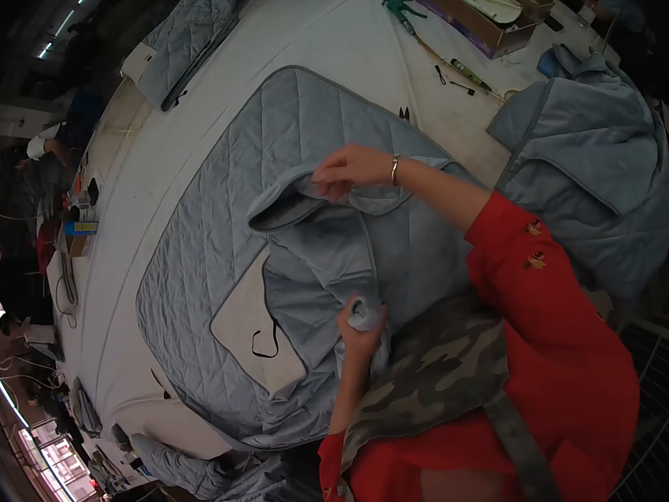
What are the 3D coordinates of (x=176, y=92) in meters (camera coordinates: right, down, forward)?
(-0.593, -0.607, 0.712)

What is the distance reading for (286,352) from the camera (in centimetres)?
49.6

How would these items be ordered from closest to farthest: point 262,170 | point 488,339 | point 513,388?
point 513,388 < point 488,339 < point 262,170

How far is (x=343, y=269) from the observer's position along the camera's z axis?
0.489 metres

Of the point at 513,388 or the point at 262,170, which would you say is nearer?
the point at 513,388

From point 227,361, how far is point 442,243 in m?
0.637

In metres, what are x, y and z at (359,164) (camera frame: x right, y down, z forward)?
(0.034, -0.117, 0.336)

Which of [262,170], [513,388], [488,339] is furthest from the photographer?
[262,170]

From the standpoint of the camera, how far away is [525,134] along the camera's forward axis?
0.385m

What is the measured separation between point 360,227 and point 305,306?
0.186 meters

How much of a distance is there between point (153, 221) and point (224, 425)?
0.712m

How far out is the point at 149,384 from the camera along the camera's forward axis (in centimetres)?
76.6

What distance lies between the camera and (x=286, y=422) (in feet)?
1.804

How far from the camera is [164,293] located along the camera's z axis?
709 millimetres

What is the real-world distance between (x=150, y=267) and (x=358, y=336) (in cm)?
77.2

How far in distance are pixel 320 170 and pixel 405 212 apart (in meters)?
0.226

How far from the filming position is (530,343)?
168mm

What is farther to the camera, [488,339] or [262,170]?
[262,170]

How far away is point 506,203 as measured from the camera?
0.923ft

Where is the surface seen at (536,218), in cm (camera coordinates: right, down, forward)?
(26.5, -4.7, 26.5)

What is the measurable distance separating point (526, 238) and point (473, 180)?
27.9 cm

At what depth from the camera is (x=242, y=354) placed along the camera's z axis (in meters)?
0.628
